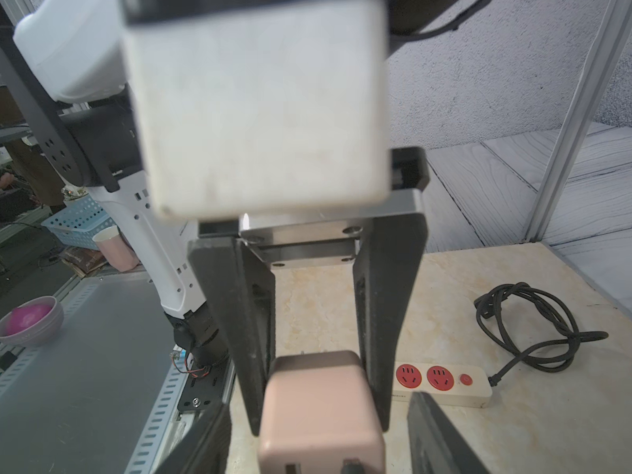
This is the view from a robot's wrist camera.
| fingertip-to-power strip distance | 38.9 cm. |
